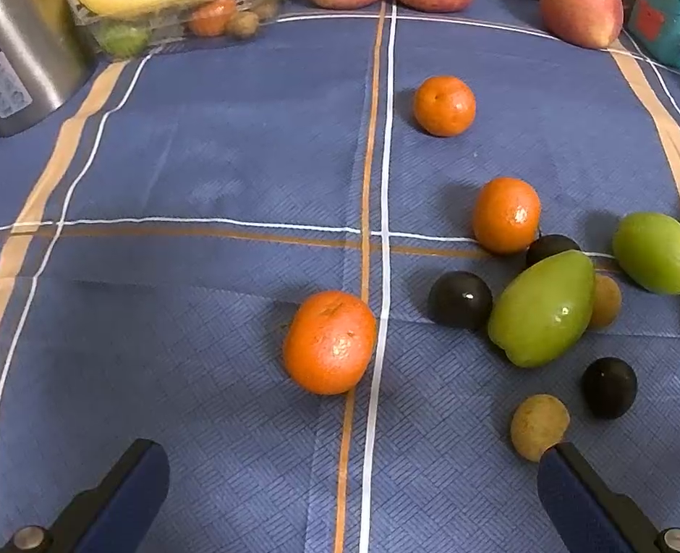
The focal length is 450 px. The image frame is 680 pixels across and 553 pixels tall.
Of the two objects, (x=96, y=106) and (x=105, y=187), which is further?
(x=96, y=106)

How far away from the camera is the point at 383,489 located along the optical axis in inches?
6.27

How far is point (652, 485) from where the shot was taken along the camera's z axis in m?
0.146

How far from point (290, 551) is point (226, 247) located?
0.145 meters

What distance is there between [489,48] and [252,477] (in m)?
0.325

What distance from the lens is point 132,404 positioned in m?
0.182

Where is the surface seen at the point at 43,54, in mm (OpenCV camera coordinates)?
(-244, -188, 272)

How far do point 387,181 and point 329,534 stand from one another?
17.5 centimetres

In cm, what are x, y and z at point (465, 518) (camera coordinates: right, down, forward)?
(4.9, 9.4, 15.0)

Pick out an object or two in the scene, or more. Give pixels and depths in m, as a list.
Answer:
- rounder green fruit [657,252]: 0.173 m
- dark plum [459,300]: 0.177 m
- brown longan-like fruit [540,425]: 0.150 m
- worktop [212,252]: 0.218 m
- long green fruit [543,307]: 0.157 m

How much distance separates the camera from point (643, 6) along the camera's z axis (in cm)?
29.4

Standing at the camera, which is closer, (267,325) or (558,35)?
(267,325)

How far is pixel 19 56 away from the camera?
25.4cm

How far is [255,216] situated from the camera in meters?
0.228

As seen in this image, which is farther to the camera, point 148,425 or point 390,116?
point 390,116

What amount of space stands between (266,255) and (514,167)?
0.146 metres

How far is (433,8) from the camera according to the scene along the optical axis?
32.2 cm

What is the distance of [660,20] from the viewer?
0.914 ft
